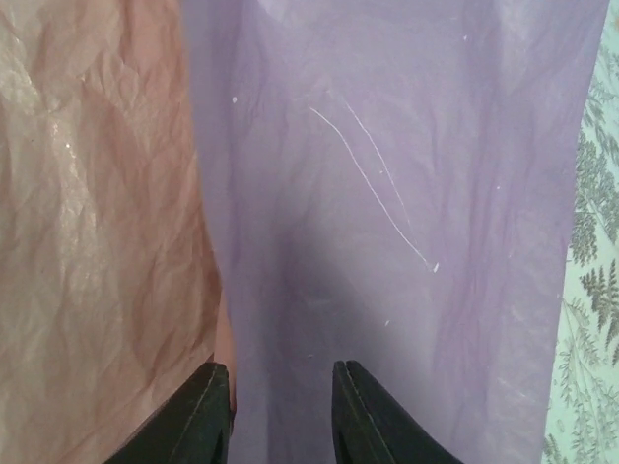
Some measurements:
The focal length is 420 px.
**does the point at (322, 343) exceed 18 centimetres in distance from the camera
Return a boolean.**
False

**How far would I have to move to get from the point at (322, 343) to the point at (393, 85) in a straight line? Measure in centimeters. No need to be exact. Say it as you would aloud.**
Ten centimetres

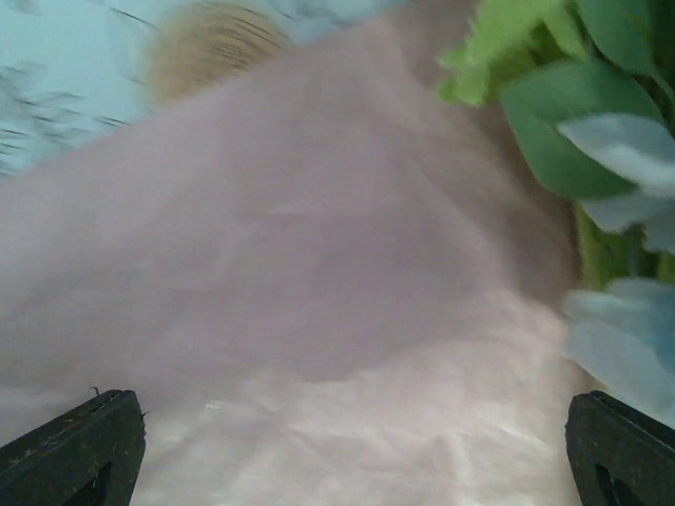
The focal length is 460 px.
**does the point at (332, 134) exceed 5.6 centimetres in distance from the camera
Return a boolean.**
True

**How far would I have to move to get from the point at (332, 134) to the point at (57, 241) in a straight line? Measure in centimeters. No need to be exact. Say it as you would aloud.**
Seven centimetres

